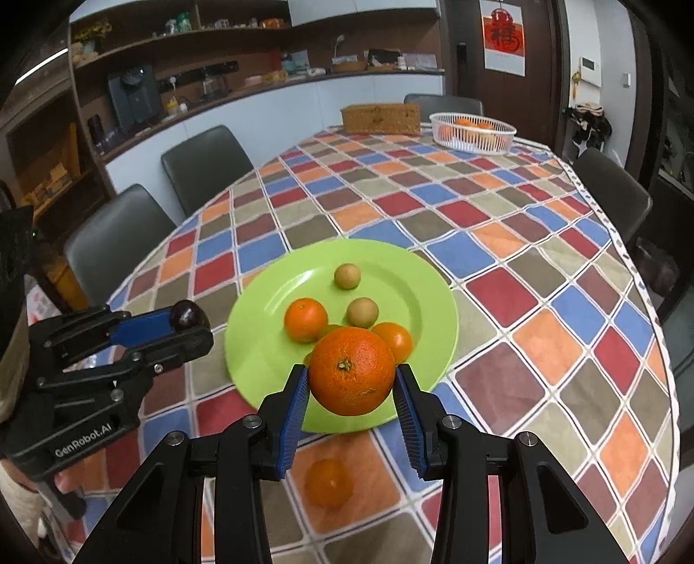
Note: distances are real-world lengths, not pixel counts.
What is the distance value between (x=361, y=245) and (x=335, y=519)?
27.3cm

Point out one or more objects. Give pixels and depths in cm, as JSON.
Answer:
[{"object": "oval table", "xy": [542, 278], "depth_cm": 26.4}, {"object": "small orange", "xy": [328, 483], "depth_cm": 13.9}]

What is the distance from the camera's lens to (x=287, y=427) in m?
0.080

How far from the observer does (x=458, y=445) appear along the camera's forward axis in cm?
6.6

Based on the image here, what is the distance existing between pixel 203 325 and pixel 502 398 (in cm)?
22.5

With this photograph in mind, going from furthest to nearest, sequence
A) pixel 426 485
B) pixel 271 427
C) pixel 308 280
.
pixel 308 280, pixel 426 485, pixel 271 427

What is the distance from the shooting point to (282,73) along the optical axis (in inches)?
58.19

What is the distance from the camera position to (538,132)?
1.450m

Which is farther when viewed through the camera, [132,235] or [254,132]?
[254,132]

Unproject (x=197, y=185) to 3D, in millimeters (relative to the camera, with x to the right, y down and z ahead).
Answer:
(-592, -437, 843)

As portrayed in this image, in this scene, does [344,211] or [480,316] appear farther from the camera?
[344,211]

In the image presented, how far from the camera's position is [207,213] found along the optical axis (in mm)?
496

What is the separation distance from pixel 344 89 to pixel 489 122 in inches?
51.20

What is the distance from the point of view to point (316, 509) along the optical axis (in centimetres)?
14.5

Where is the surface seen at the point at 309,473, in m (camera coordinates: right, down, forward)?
(-0.028, 0.118, 0.152)

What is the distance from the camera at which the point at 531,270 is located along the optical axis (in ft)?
0.901

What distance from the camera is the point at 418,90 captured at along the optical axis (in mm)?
1319

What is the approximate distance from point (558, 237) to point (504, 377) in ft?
0.909
